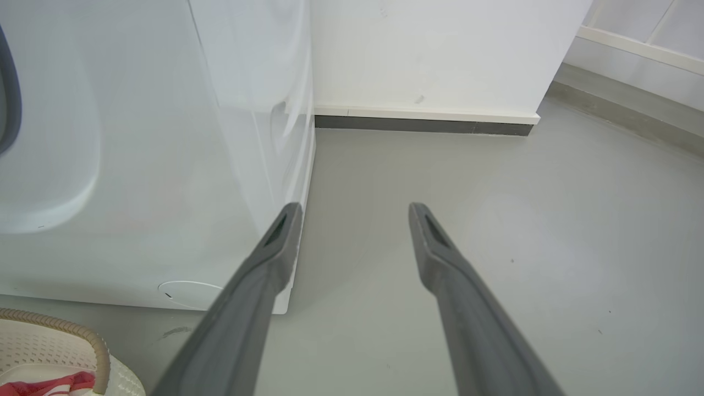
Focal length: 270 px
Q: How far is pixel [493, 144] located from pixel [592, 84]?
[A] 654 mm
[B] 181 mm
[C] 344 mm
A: A
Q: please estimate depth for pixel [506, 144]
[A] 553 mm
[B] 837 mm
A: B
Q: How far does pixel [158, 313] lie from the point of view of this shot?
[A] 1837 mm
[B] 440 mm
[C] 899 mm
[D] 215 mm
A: B
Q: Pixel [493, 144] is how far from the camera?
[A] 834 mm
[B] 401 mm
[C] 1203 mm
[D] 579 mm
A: A
